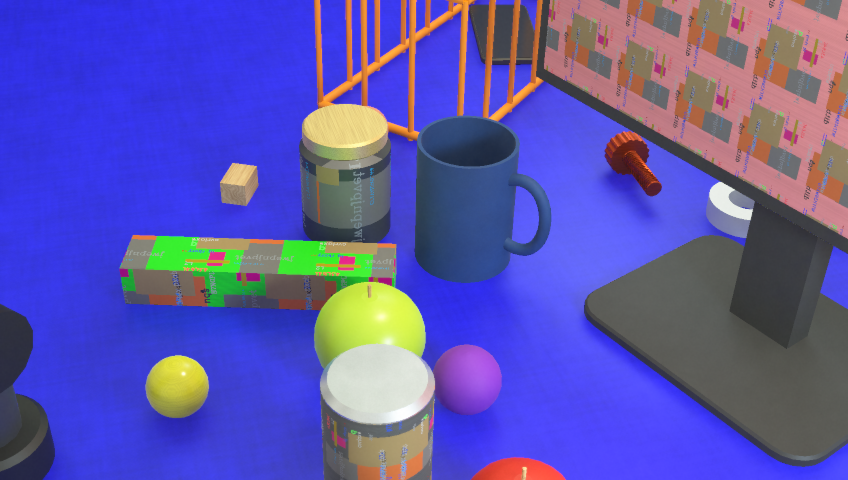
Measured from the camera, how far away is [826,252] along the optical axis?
0.809 meters

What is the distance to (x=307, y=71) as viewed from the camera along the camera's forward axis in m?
1.210

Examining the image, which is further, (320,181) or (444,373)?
(320,181)

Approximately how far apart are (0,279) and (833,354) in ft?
2.131

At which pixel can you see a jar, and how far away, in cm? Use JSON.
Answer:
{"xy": [345, 175], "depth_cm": 90.0}

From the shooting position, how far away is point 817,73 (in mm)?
728

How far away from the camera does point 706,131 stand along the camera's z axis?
822 millimetres

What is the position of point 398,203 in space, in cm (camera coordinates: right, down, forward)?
(-2.3, -3.2, 101.1)

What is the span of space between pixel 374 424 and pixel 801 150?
13.77 inches

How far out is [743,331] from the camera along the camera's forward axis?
2.833 feet

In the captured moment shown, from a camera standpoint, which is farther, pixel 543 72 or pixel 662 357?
pixel 543 72

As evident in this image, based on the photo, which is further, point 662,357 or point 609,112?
point 609,112

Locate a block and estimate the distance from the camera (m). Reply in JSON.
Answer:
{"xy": [239, 184], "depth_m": 0.992}

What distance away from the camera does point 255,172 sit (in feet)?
3.330

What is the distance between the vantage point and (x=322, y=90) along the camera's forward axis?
1130mm

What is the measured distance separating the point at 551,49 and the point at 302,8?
0.493m

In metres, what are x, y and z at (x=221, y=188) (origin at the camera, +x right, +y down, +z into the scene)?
(-0.178, -0.045, 0.997)

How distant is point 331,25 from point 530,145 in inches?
13.03

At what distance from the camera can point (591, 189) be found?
40.80 inches
